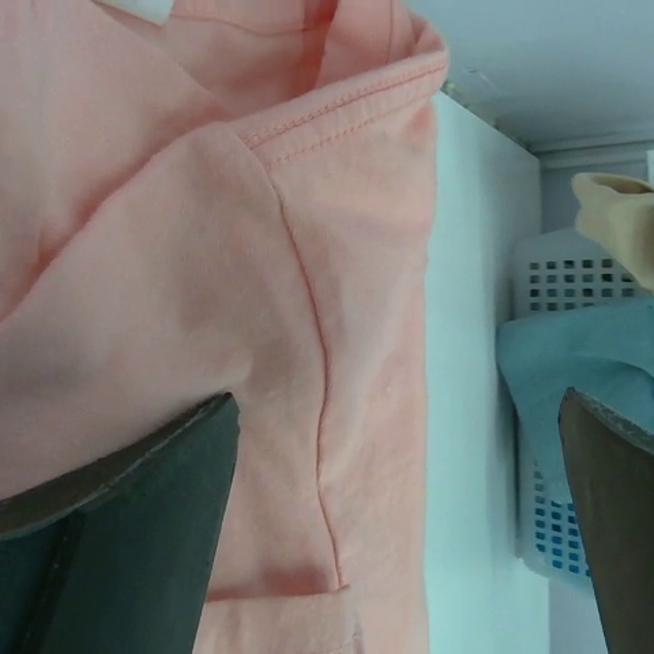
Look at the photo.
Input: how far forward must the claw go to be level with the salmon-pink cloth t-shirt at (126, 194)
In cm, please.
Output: The salmon-pink cloth t-shirt at (126, 194) is 1.9 centimeters ahead.
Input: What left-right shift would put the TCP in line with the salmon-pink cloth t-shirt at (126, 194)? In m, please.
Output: 0.056 meters to the left or so.
